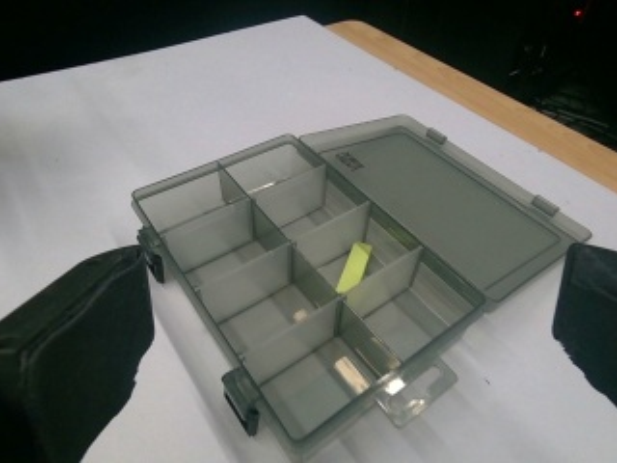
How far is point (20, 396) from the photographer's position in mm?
55

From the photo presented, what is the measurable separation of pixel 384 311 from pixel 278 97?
0.282 metres

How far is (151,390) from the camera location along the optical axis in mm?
232

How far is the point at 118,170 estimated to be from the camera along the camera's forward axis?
0.362 meters

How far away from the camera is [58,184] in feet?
1.142

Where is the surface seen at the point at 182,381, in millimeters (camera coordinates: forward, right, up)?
(237, -71, -84)

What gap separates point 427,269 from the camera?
0.262 meters

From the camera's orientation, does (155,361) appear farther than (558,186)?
No

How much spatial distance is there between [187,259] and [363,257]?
117 mm

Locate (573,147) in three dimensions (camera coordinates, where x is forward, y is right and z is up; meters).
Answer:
(0.422, 0.272, 0.086)

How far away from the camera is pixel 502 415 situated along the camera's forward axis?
228mm

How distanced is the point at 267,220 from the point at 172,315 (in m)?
0.084

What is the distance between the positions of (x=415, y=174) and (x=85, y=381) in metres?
0.326

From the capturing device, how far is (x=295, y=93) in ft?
1.506

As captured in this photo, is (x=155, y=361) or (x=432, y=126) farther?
(x=432, y=126)

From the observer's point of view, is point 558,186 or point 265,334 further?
point 558,186

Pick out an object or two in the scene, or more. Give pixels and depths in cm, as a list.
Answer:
- box (294, 290): 27.7 cm

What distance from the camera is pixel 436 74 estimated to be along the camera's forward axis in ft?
1.742
